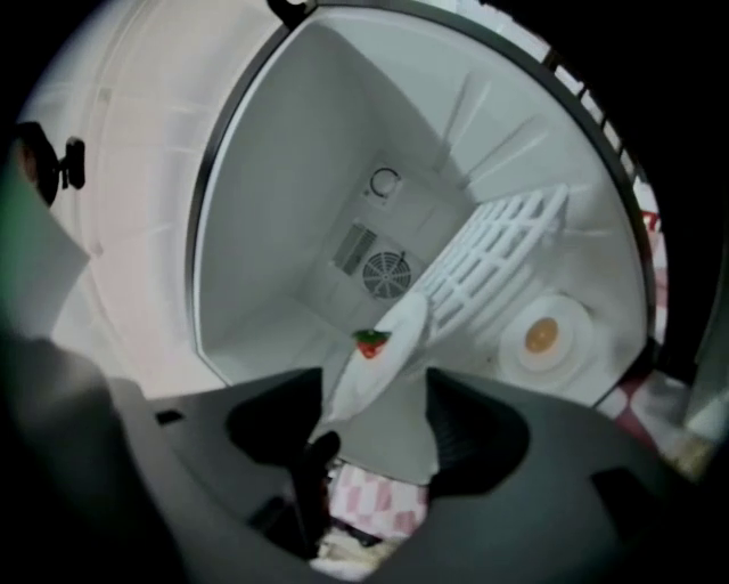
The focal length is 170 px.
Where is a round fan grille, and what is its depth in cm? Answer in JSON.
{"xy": [385, 273], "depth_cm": 27.8}
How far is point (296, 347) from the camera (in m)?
0.27
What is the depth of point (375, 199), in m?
0.25
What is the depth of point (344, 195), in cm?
24.9
